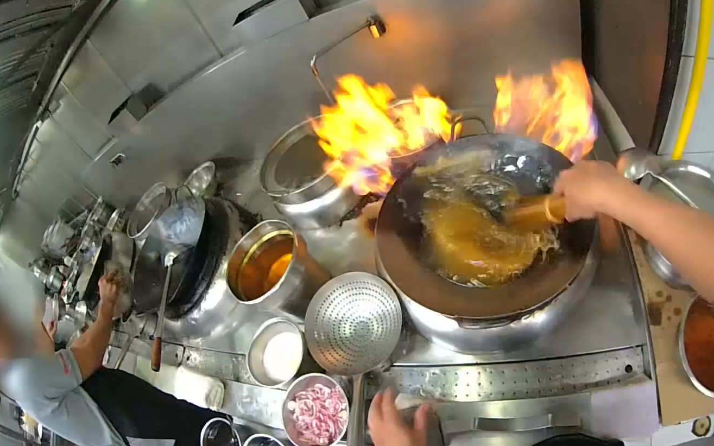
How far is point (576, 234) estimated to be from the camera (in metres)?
0.530

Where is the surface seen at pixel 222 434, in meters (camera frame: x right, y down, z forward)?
(-0.362, 0.518, 0.672)

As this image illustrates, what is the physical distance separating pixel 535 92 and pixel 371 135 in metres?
0.407

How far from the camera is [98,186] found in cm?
217.2

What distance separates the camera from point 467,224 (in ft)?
2.318

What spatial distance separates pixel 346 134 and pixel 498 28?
0.626 metres

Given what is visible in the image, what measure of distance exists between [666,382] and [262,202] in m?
1.403

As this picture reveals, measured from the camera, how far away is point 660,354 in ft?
1.320

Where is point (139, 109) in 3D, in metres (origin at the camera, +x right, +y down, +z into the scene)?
(-1.062, -0.553, 1.291)

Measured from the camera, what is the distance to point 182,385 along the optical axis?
2.659 feet

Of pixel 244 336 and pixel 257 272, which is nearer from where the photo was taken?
pixel 257 272

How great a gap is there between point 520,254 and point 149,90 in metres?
1.610

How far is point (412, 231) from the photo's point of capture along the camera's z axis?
73.5 centimetres

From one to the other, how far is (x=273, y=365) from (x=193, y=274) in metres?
0.448

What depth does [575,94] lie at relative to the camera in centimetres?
57.6

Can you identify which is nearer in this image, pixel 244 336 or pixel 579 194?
pixel 579 194

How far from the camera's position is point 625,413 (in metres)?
0.371

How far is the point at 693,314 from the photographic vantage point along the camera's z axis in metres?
0.343

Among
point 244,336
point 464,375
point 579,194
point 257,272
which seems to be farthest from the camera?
point 244,336

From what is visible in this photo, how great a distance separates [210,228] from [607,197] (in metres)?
1.083

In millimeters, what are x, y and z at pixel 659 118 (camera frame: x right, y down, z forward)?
(657, -257, 488)

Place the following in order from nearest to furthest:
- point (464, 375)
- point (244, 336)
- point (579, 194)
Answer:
1. point (579, 194)
2. point (464, 375)
3. point (244, 336)
